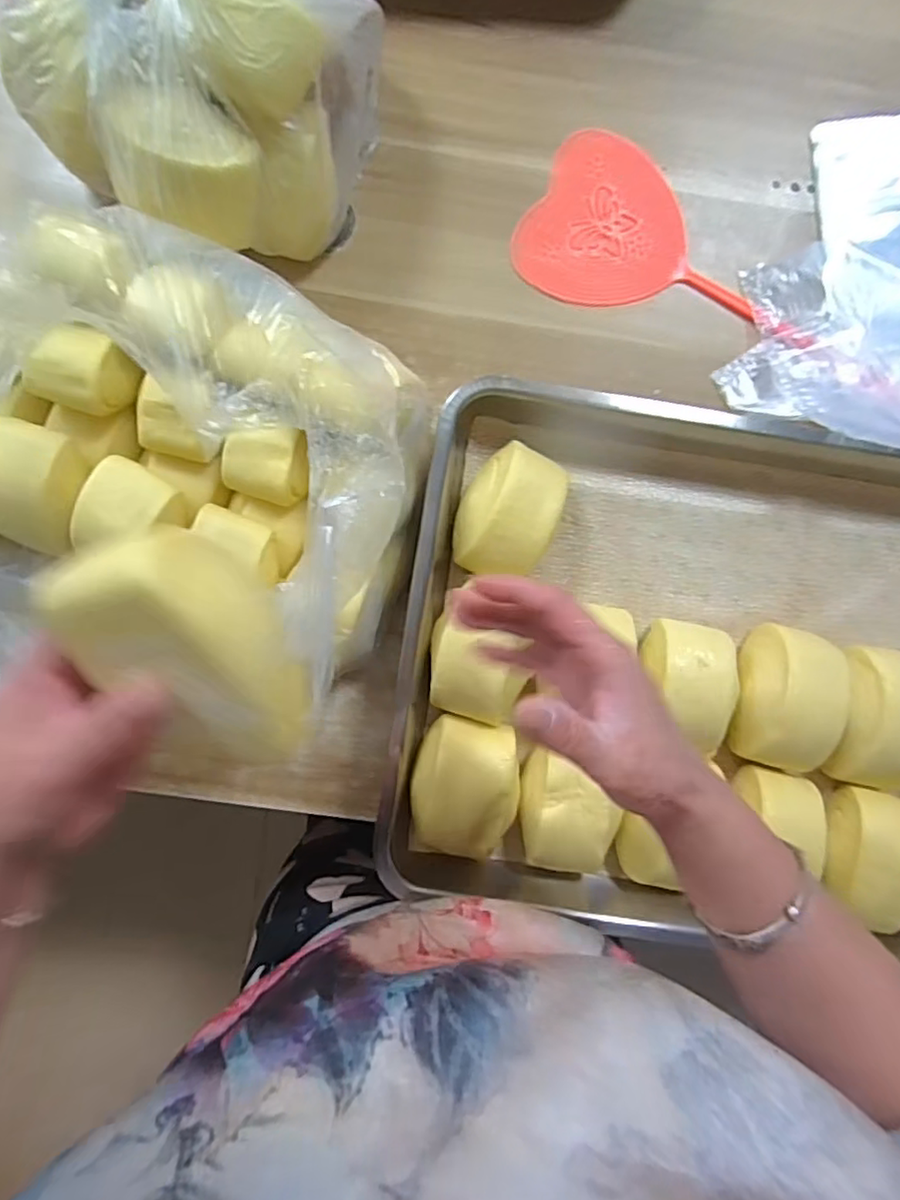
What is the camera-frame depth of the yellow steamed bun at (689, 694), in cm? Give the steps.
Edges: (652, 622), (723, 742)
Actual size parallel to the image plane ≈ 10.9 cm
Size in pixels = √((723 − 652)² + (742 − 622)²) = 139 px
Focal length ≈ 610 px
Distance = focal length × actual size ÷ size in pixels = 610 × 10.9 ÷ 139 = 47.8 cm
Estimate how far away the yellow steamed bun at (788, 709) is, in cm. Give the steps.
Edges: (790, 627), (791, 775)
Actual size parallel to the image plane ≈ 11.4 cm
Size in pixels = √((791 − 790)² + (775 − 627)²) = 148 px
Distance = focal length × actual size ÷ size in pixels = 610 × 11.4 ÷ 148 = 47.0 cm
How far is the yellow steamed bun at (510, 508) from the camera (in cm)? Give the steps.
Edges: (528, 447), (472, 575)
Actual size parallel to the image plane ≈ 10.7 cm
Size in pixels = √((528 − 472)² + (575 − 447)²) = 140 px
Distance = focal length × actual size ÷ size in pixels = 610 × 10.7 ÷ 140 = 46.6 cm
